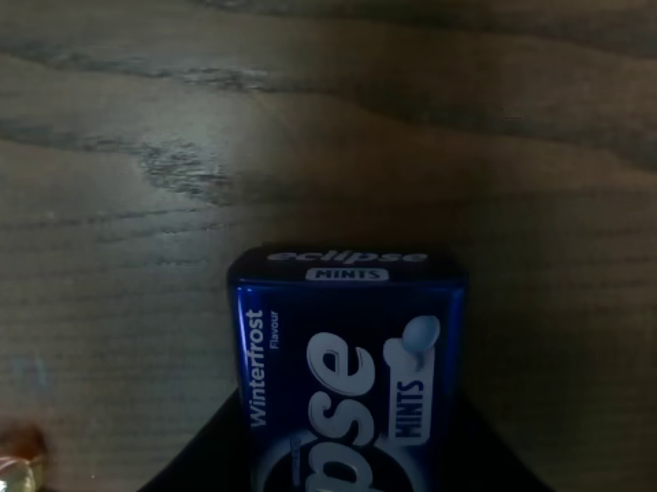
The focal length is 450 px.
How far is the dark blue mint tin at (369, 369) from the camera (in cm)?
6.8
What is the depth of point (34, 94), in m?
0.079
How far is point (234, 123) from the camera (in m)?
0.081
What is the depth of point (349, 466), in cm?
7.0
